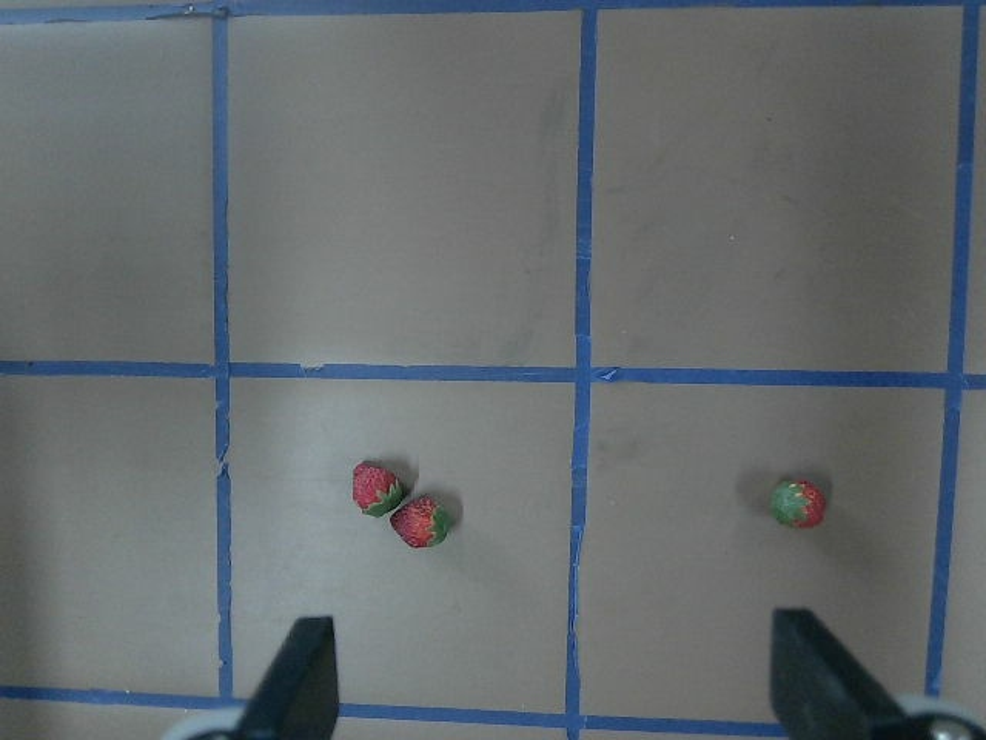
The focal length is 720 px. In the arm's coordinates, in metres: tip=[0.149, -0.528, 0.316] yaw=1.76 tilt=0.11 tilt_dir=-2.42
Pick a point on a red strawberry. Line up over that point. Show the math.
Red strawberry: pixel (422, 523)
Spot straight below the gripper: (546, 453)
Gap right in the picture ≈ -0.080 m
Gap up in the picture ≈ -0.040 m
Picture right, in the arm's axes = (cos(yaw), sin(yaw)) = (cos(1.76), sin(1.76)) = (-0.188, 0.982)
Picture up, in the arm's axes = (-sin(yaw), cos(yaw)) = (-0.982, -0.188)
Move = gap right × picture right + gap up × picture up = -0.080 × (-0.188, 0.982) + (-0.040) × (-0.982, -0.188) = (0.054, -0.071) m
Target = tip + move = (0.149, -0.528) + (0.054, -0.071) = (0.203, -0.599) m
Distance to move = √(0.054² + (-0.071)²) = 0.089 m
Lined up before the move (within 0.02 m)? 0.089 ≥ 0.02, so no
